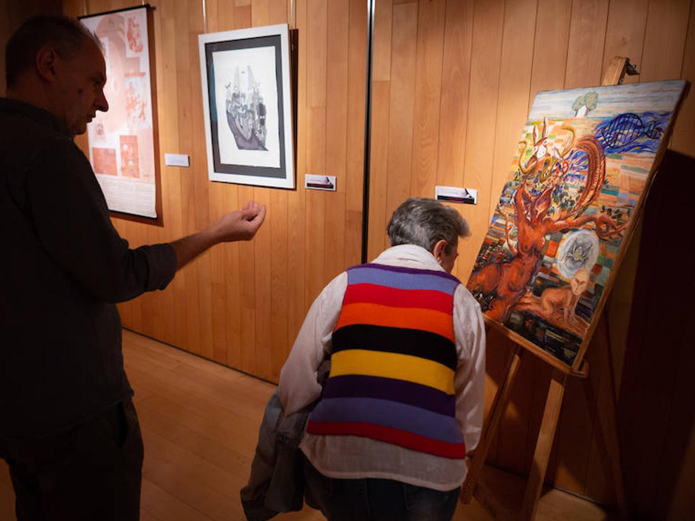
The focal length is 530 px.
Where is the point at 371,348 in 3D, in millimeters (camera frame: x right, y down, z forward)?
(59, 221, 1338)

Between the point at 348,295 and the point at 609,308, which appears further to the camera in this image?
the point at 609,308

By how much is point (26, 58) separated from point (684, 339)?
2.28 meters

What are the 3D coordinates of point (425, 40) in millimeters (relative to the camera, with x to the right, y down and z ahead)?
(351, -996, 2413)

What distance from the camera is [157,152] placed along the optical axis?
141 inches

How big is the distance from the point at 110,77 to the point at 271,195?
1.57 metres

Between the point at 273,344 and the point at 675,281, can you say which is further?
the point at 273,344

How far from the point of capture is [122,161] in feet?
12.4

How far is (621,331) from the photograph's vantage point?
2127 mm

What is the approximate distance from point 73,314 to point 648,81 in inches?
76.2

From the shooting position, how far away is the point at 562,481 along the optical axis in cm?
237

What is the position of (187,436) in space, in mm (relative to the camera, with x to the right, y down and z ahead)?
(-830, 912, 2765)

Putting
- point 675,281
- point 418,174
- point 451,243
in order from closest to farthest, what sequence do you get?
point 451,243 < point 675,281 < point 418,174

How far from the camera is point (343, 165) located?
2.79 meters

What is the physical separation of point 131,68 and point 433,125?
2210mm

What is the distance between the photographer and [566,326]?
5.46ft

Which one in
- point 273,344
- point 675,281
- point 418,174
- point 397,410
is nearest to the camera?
point 397,410

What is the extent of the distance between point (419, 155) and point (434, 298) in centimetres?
130

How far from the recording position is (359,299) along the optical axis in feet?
4.56

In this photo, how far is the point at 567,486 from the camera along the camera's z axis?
7.75 ft

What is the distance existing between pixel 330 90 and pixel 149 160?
152 centimetres

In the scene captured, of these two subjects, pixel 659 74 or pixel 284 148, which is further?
pixel 284 148

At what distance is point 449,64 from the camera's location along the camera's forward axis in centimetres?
236
